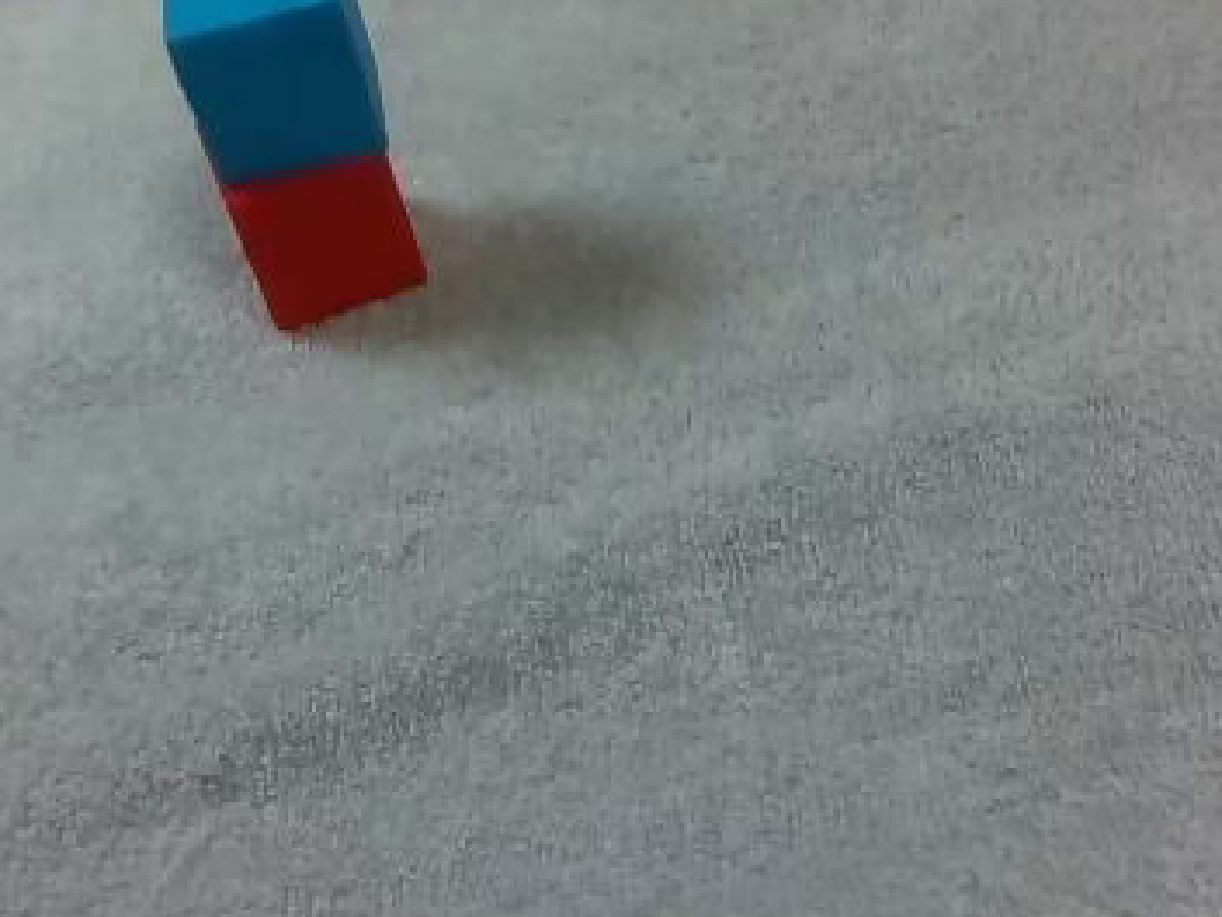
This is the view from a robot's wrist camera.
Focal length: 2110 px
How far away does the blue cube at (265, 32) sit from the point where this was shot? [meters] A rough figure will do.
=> 0.46 m
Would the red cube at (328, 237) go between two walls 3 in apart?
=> yes
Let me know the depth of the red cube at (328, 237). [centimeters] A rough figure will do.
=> 50 cm
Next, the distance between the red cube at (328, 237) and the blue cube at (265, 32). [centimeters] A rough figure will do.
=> 5 cm
